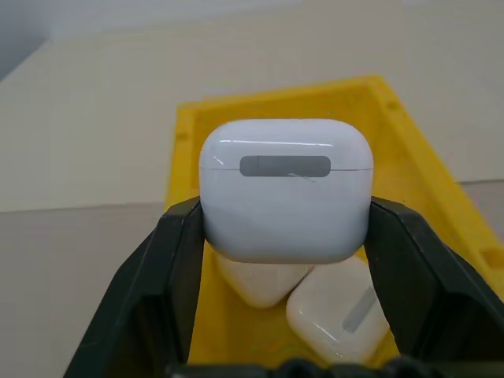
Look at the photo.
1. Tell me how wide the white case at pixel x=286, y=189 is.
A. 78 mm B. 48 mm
B. 48 mm
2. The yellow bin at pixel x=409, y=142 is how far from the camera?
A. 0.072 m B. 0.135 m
B. 0.135 m
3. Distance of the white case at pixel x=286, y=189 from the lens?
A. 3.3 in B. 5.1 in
A. 3.3 in
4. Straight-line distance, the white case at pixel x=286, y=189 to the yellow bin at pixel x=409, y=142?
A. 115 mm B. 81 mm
B. 81 mm
